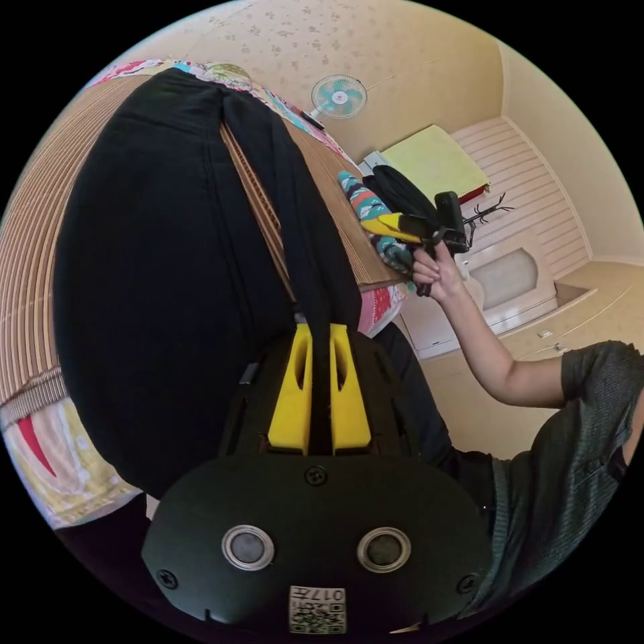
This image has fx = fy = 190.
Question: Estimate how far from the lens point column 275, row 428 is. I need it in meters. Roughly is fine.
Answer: roughly 0.06 meters

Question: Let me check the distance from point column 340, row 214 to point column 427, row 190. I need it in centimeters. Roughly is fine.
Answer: roughly 197 centimeters

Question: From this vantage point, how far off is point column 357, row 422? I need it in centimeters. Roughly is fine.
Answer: roughly 7 centimeters

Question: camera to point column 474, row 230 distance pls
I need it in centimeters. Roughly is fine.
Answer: roughly 161 centimeters

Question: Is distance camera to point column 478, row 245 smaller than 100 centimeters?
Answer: no

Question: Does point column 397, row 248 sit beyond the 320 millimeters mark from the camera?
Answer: yes

